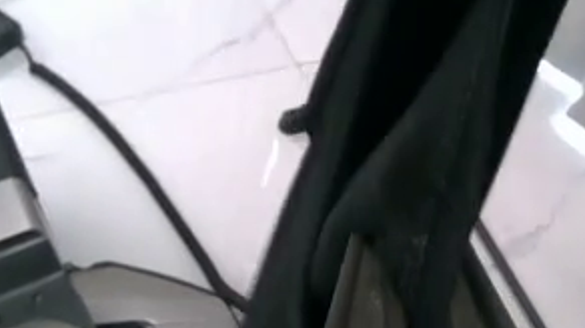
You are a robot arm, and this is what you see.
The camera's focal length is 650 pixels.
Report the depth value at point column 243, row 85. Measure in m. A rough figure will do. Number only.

1.31

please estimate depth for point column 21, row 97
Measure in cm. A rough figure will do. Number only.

120

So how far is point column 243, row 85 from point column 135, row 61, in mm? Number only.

207

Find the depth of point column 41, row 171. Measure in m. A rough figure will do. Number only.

1.13

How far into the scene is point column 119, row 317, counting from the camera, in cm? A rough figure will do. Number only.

76

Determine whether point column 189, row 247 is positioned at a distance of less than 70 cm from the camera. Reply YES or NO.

NO.

